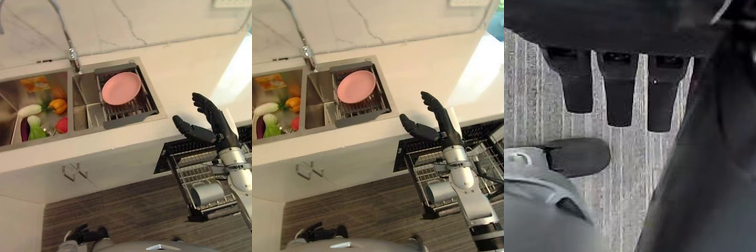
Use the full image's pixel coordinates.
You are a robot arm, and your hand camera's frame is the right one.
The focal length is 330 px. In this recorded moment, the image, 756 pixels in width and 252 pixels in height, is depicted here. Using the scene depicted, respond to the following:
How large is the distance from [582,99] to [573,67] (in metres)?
0.029

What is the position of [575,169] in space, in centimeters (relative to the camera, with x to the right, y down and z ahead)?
(-8.9, 7.1, 55.6)

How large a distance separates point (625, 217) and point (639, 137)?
5.53 inches

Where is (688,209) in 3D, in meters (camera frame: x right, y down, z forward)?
(0.011, 0.015, 0.059)

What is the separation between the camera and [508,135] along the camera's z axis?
574mm

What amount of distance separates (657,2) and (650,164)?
55.3 cm

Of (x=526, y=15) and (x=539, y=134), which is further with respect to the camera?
(x=539, y=134)

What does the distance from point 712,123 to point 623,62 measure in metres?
0.082

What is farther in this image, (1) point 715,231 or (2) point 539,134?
(2) point 539,134

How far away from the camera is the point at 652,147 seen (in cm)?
59.8

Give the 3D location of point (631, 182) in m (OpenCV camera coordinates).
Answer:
(0.003, 0.099, 0.588)

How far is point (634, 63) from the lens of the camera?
13.1 cm

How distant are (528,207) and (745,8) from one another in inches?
3.55

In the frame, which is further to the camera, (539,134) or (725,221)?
(539,134)

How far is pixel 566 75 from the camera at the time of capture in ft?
0.461

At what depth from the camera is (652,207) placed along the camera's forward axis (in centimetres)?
7.5

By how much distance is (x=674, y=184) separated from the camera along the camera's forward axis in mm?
62

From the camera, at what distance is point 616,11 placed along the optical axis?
54 millimetres

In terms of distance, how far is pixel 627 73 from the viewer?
13.8 centimetres

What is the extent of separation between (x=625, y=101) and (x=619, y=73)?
0.028 metres

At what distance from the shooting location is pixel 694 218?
5.9cm
